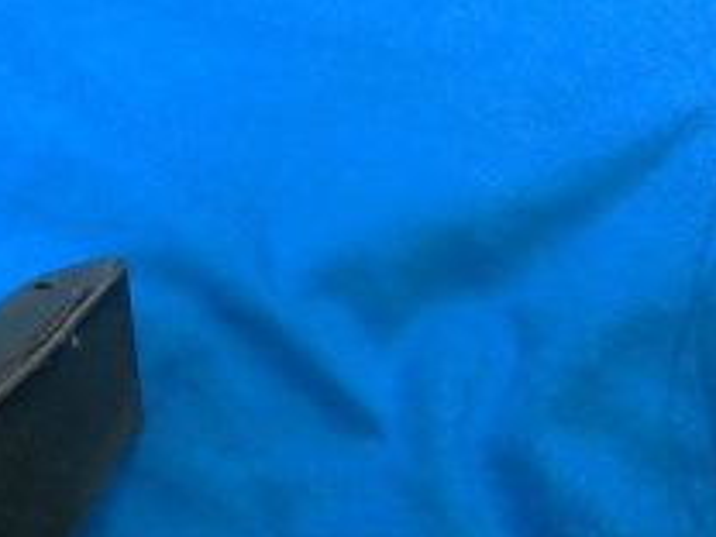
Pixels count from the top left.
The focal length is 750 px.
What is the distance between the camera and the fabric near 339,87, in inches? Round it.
It's about 4 in away.

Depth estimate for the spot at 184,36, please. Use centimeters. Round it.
It's 11 cm away.

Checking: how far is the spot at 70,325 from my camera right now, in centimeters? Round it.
About 7 cm from the camera.

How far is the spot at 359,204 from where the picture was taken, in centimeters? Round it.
I'd estimate 10 cm.

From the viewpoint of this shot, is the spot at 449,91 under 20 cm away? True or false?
True.

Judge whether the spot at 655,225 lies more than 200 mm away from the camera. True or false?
False.

